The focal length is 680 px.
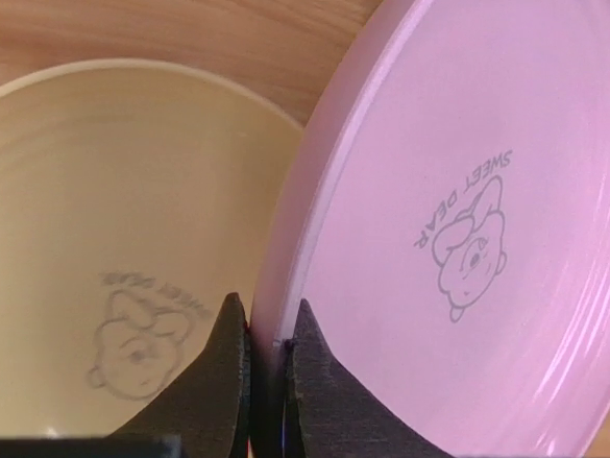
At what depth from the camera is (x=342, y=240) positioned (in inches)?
5.95

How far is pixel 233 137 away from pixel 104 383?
4.23 inches

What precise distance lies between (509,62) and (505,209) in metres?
0.043

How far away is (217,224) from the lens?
0.275m

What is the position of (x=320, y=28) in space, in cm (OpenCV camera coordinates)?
(0.7, -10.0, 33.8)

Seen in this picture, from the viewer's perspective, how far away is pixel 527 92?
18.5 centimetres

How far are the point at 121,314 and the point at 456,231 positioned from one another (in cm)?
13.3

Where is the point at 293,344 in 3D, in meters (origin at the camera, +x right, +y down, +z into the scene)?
(-0.002, 0.019, 0.112)

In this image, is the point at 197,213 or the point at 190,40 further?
the point at 190,40

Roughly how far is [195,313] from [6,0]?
15.2 cm

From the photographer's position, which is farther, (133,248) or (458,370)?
(133,248)

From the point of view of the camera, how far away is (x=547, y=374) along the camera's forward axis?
0.227 metres

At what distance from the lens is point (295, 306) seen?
11.3cm

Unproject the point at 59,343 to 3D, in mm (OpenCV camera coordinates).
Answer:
(-89, 41, 240)

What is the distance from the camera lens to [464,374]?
205mm

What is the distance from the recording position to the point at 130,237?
258mm

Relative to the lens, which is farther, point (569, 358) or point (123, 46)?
point (123, 46)

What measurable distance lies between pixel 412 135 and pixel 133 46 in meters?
0.178

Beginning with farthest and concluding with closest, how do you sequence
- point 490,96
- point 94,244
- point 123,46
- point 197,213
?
point 123,46, point 197,213, point 94,244, point 490,96

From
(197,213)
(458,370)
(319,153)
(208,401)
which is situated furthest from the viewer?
(197,213)

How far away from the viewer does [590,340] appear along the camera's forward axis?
23.2cm

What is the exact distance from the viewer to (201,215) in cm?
27.2

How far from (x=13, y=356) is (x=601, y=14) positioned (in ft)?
0.706
